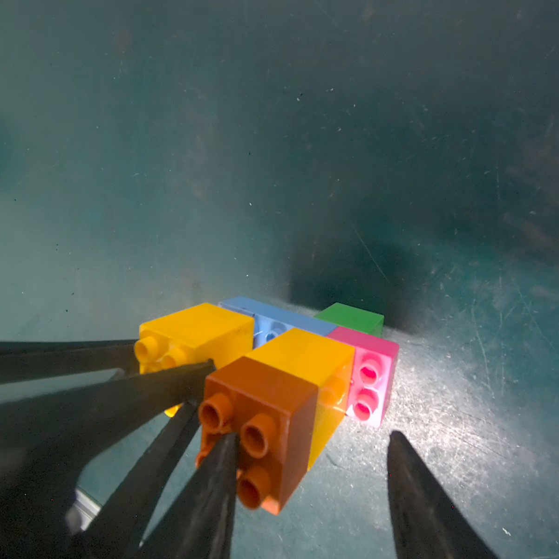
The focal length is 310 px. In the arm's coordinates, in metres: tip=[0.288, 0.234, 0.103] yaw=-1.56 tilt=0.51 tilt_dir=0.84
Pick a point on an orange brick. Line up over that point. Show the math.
Orange brick: pixel (258, 402)
Where the gripper would land: (304, 454)
Gap right in the picture ≈ -0.010 m
Gap up in the picture ≈ 0.019 m
Picture right, in the arm's axes = (cos(yaw), sin(yaw)) = (cos(-1.56), sin(-1.56)) = (0.011, -1.000)
Picture up, in the arm's axes = (-sin(yaw), cos(yaw)) = (1.000, 0.011)
Move = gap right × picture right + gap up × picture up = -0.010 × (0.011, -1.000) + 0.019 × (1.000, 0.011) = (0.019, 0.010) m
New position = tip + move = (0.288, 0.234) + (0.019, 0.010) = (0.307, 0.244) m
Length of the move = √(0.019² + 0.010²) = 0.021 m
Already lined up (within 0.02 m)? 0.021 ≥ 0.02, so no
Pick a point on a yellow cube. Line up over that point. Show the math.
Yellow cube: pixel (314, 357)
Where the gripper would land: (304, 454)
Gap right in the picture ≈ -0.005 m, ignoring height (the point only appears right of the landing spot because of the viewpoint)
Gap up in the picture ≈ 0.021 m
Picture right, in the arm's axes = (cos(yaw), sin(yaw)) = (cos(-1.56), sin(-1.56)) = (0.011, -1.000)
Picture up, in the arm's axes = (-sin(yaw), cos(yaw)) = (1.000, 0.011)
Move = gap right × picture right + gap up × picture up = -0.005 × (0.011, -1.000) + 0.021 × (1.000, 0.011) = (0.021, 0.005) m
New position = tip + move = (0.288, 0.234) + (0.021, 0.005) = (0.309, 0.239) m
Length of the move = √(0.021² + 0.005²) = 0.022 m
Already lined up (within 0.02 m)? 0.022 ≥ 0.02, so no
